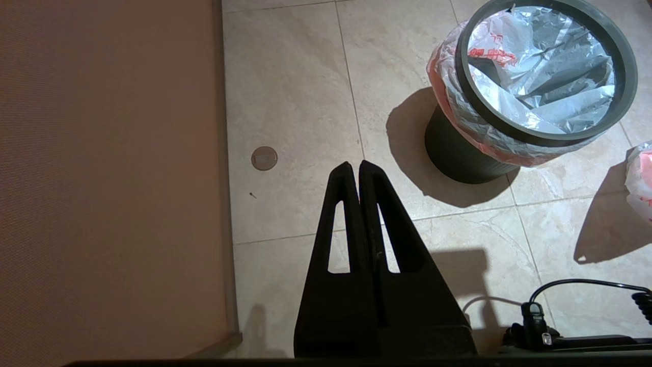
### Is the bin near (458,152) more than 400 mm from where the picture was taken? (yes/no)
yes

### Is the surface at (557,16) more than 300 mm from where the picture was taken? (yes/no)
yes

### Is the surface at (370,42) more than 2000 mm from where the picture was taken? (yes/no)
no

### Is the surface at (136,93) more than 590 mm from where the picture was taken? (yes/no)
no

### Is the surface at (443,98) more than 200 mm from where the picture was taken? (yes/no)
yes

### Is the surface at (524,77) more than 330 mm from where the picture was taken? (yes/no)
yes

